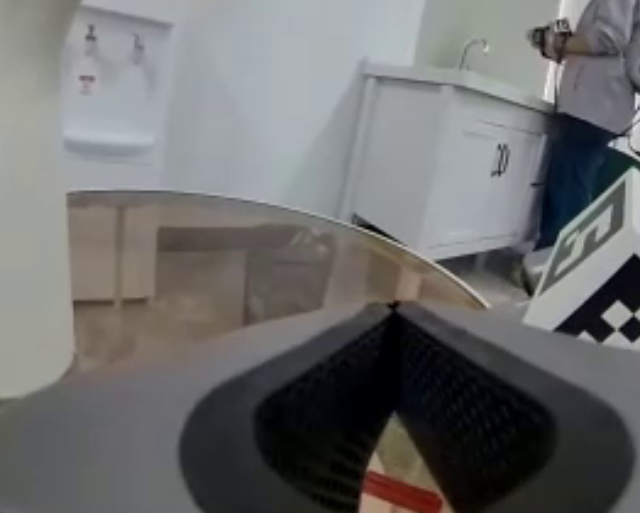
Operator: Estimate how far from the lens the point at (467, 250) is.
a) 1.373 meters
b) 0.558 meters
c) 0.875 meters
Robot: a
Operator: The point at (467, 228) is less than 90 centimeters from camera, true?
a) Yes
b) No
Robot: b
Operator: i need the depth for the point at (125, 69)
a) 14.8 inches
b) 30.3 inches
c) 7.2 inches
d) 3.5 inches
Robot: b
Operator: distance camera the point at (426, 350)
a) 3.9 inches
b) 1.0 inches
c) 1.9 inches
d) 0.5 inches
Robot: a
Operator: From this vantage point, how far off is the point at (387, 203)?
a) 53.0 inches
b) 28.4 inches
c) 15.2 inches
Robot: a
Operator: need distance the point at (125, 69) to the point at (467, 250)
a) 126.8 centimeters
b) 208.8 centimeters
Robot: a
